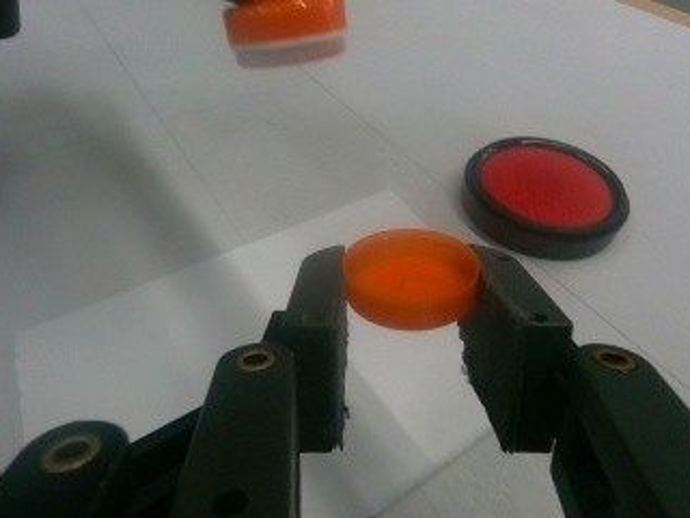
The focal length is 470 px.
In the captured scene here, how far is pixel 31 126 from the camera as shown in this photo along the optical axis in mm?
241

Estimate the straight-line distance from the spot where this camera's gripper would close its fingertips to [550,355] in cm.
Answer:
4.6

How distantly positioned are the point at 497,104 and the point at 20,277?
0.799 ft

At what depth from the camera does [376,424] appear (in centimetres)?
13.8

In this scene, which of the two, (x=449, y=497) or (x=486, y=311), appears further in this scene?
(x=449, y=497)

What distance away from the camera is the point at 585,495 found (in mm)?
62

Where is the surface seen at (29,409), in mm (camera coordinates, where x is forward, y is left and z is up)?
(141, 93, -44)

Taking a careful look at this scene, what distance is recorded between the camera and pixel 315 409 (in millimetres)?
73

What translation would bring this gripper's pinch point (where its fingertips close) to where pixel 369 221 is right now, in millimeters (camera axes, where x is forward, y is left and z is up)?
(85, 3, 22)

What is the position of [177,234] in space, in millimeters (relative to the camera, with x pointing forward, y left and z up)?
(190, 67, 10)

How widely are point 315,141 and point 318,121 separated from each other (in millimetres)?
18

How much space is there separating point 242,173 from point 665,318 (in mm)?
182

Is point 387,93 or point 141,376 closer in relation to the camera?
point 141,376

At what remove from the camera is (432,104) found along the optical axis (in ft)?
0.86

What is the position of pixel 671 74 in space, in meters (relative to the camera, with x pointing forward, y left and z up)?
(0.295, -0.213, 0.120)

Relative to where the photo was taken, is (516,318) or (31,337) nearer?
(516,318)

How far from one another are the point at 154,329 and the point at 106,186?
0.279ft

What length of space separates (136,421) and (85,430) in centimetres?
8.6

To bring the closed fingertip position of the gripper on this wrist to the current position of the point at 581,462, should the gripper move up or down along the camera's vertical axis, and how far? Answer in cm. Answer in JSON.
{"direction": "down", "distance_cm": 2.3}

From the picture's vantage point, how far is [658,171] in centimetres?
22.5

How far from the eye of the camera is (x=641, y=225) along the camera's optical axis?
0.20m

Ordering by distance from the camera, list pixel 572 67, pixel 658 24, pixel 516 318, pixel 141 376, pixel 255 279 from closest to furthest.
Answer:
pixel 516 318 < pixel 141 376 < pixel 255 279 < pixel 572 67 < pixel 658 24

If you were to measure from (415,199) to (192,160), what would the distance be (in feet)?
0.35

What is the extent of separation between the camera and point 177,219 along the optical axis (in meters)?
0.20

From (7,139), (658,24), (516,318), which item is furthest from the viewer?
(658,24)

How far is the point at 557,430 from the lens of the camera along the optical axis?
72 millimetres

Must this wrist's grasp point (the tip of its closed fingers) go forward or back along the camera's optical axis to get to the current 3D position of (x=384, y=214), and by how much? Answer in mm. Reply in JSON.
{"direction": "forward", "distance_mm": 88}
